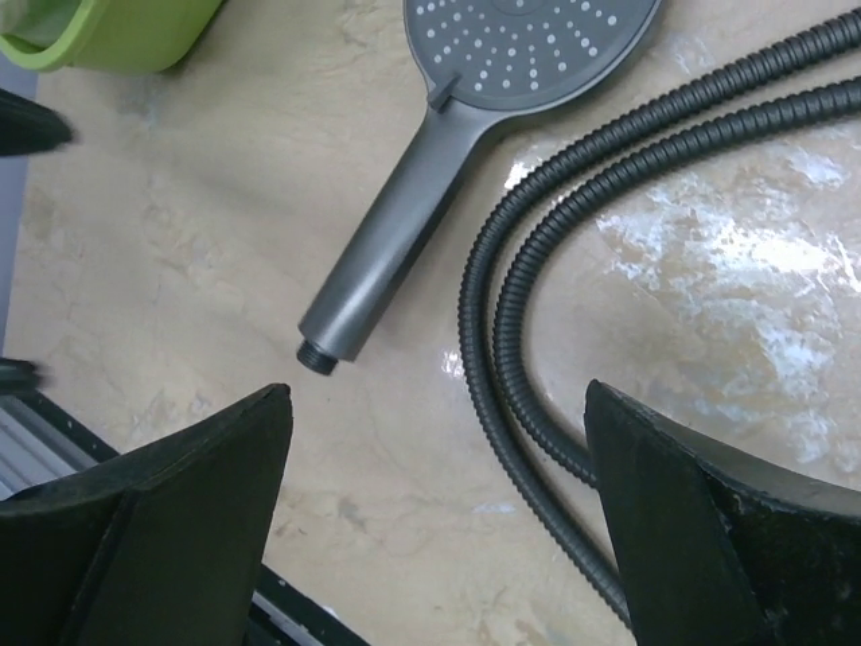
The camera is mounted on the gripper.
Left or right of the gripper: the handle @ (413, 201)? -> left
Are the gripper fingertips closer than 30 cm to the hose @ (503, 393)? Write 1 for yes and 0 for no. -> 1
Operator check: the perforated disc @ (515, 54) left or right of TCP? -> right
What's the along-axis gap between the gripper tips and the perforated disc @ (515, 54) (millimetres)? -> ~151 mm
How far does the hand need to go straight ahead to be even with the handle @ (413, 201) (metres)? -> ~0.119 m
